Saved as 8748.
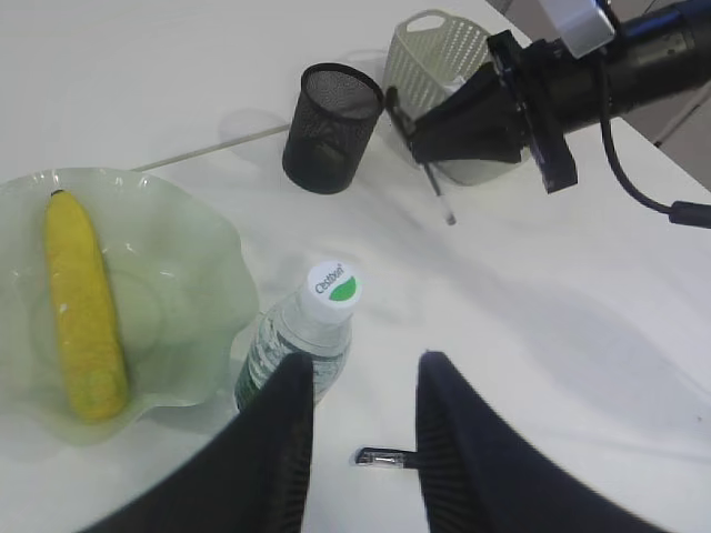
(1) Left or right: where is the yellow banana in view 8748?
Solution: left
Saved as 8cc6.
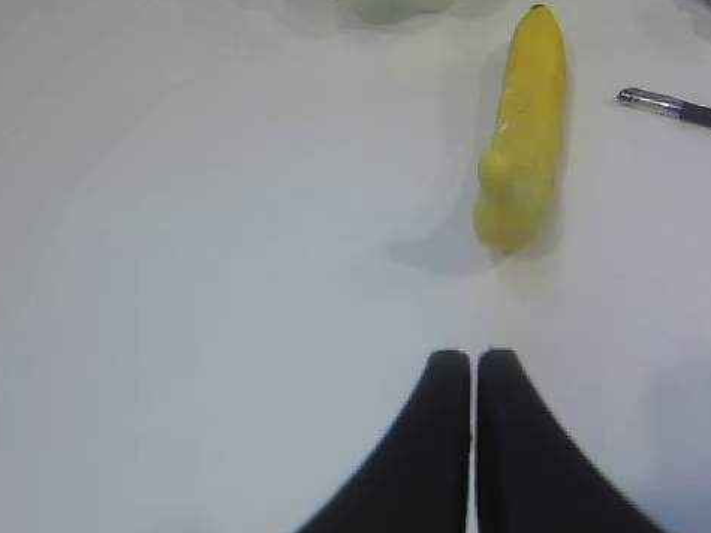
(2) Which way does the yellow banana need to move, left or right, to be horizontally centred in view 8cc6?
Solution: left
